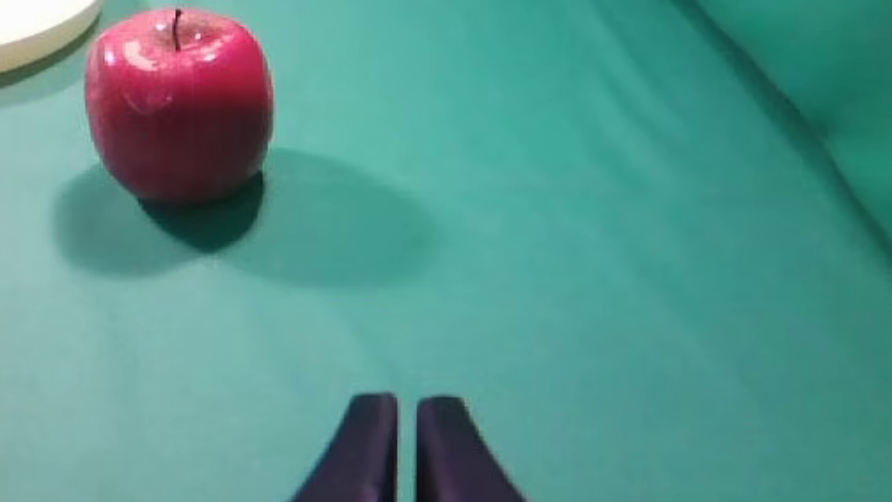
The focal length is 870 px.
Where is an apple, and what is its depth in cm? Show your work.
Location: (179, 80)
Opposite edges: (179, 9), (179, 203)
Size in the image = 203 - 9 = 194 px
Real size ~ 7.9 cm
Depth = focal length * real size / size in the image = 870 * 7.9 / 194 = 35.4 cm
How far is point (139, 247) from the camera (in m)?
0.352
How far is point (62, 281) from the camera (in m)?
0.334
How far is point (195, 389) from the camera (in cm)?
29.6
